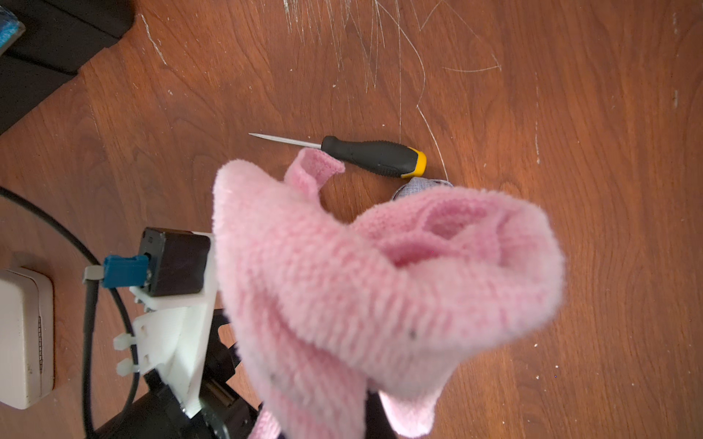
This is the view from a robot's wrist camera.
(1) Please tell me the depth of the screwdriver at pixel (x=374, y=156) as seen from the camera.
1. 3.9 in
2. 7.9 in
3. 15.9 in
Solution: 2. 7.9 in
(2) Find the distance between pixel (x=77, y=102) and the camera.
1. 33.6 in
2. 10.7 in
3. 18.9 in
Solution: 2. 10.7 in
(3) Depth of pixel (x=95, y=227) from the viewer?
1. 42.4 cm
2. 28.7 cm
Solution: 2. 28.7 cm
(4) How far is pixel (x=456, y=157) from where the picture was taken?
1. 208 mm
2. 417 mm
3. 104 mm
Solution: 1. 208 mm
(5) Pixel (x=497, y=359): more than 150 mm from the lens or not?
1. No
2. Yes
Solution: 2. Yes
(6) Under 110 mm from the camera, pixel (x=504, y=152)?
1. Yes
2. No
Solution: 2. No
